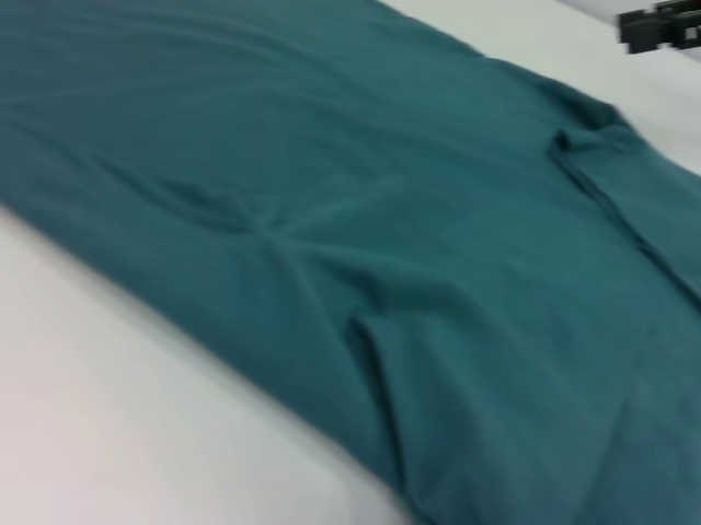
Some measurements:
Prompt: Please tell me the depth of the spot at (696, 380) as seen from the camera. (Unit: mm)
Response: 303 mm.

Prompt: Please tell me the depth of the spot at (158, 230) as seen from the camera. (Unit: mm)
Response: 309 mm.

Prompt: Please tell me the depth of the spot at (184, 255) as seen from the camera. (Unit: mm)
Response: 298 mm.

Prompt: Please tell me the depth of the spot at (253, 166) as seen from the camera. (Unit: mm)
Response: 376 mm.

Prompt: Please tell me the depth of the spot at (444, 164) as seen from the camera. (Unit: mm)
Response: 427 mm.

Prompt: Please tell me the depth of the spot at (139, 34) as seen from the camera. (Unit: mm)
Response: 491 mm.

